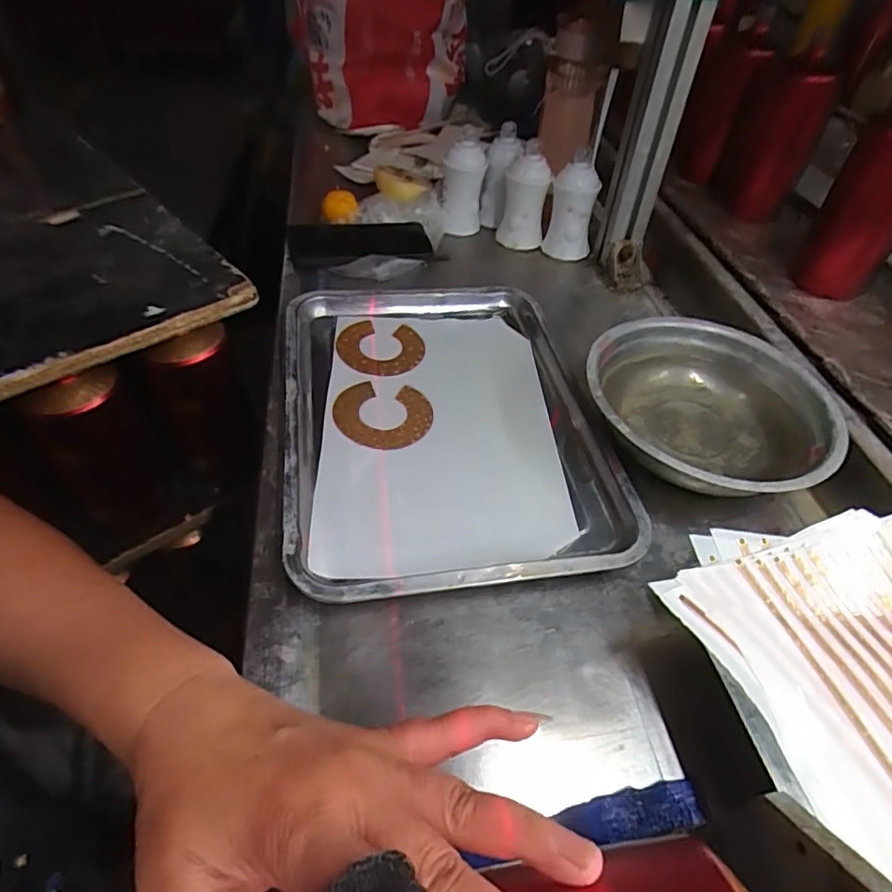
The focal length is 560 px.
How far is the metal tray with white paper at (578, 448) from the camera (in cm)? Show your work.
Endpoints: (281, 522), (651, 522)
True size ≈ 31.4 cm
Apparent size = 651 − 281 = 370 px
Depth = focal length × true size / apparent size = 560 × 31.4 / 370 = 47.5 cm
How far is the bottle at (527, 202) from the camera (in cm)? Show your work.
Endpoints: (535, 140), (516, 251)
True size ≈ 13.8 cm
Apparent size = √((535 − 516)² + (251 − 140)²) = 113 px
Depth = focal length × true size / apparent size = 560 × 13.8 / 113 = 68.4 cm
